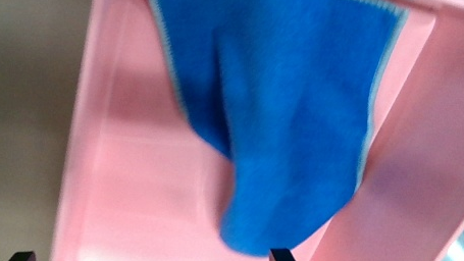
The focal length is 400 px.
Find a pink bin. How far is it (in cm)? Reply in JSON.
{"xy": [149, 203], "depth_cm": 34.7}
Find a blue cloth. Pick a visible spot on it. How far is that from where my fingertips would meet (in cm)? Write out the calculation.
Where the fingertips would meet: pixel (154, 255), depth ≈ 16.4 cm
Blue cloth: pixel (280, 100), depth ≈ 26.0 cm
Ahead = object depth − fingertip depth = 26.0 − 16.4 = 9.6 cm
Right of the fingertips ≈ 7.7 cm
Down from the fingertips ≈ -6.7 cm
Distance = √(ahead² + right² + down²) = √(9.6² + 7.7² + (-6.7)²) = 14.0 cm
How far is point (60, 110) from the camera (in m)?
0.306
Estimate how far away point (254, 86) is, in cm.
26.1
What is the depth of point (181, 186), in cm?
34.1
